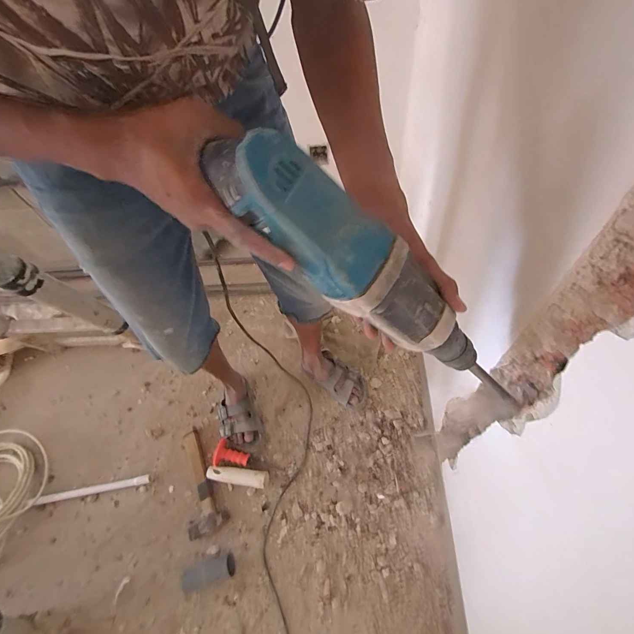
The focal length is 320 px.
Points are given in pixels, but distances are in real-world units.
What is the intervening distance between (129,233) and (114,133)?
0.269 m

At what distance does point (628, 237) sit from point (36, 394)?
5.151ft

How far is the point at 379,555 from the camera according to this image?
0.805 metres

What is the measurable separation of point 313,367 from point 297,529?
1.445 ft

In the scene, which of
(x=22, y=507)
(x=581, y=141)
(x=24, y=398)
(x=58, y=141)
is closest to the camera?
(x=58, y=141)

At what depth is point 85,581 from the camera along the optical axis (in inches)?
33.68

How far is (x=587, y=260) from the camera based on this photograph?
29.3 centimetres

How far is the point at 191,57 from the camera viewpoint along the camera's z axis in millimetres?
259

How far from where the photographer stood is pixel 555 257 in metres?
0.332

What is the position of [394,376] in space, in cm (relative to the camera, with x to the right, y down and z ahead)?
(26.1, 19.9, 107.3)

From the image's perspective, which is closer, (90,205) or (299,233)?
(299,233)

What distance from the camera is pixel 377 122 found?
35.7cm

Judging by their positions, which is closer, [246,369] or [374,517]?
[374,517]

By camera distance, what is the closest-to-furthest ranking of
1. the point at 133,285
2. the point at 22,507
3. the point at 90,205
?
the point at 90,205
the point at 133,285
the point at 22,507

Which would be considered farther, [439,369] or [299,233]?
[439,369]

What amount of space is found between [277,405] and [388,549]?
19.62 inches

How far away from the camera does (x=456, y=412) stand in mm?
712

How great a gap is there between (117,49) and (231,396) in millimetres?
903

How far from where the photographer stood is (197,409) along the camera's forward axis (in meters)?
1.089

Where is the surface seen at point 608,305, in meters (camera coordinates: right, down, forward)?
(0.300, -0.012, 0.326)

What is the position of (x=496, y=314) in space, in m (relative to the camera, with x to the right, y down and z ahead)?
(0.262, -0.005, 0.466)

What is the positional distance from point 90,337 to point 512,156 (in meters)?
1.382

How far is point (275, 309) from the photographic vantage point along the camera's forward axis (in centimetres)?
129.6
